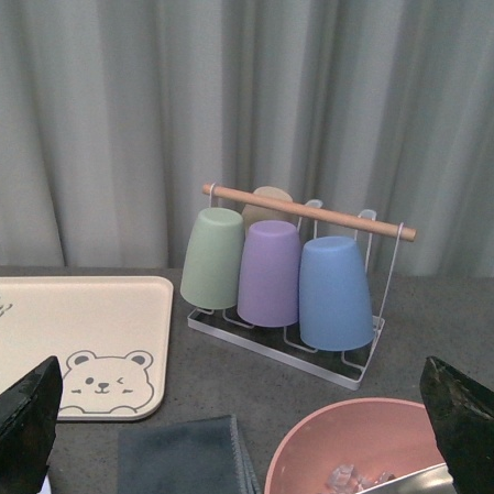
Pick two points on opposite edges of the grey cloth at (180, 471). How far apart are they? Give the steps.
Physical span ≈ 12.2 cm
Edge pixels: (119, 471), (253, 471)
Span in pixels = 253 - 119 = 134 px
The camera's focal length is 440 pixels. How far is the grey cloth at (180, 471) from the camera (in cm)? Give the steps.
Distance from the camera = focal length * physical span / span in pixels = 440 * 12.2 / 134 = 40.1 cm
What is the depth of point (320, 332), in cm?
45.4
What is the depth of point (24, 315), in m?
0.619
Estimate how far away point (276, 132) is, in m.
0.638
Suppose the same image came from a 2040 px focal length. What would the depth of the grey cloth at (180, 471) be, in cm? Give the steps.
Distance from the camera = focal length * physical span / span in pixels = 2040 * 12.2 / 134 = 185.7 cm
